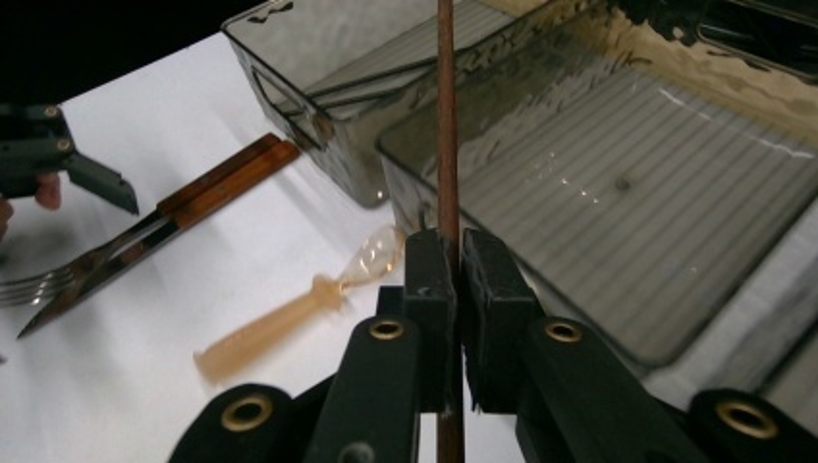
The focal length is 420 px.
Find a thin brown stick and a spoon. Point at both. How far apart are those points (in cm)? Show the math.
Thin brown stick: at (450, 419), depth: about 8.1 cm
Spoon: at (234, 352), depth: about 21.7 cm
Gap in the image plane: about 10.2 cm
Depth gap = 21.7 - 8.1 = 13.6 cm
Total distance = sqrt(gap in the image plane^2 + depth gap^2) = sqrt(10.2^2 + 13.6^2) = 17.0 cm
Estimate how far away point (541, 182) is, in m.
0.275
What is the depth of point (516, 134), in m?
0.294
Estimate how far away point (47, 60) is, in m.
0.463
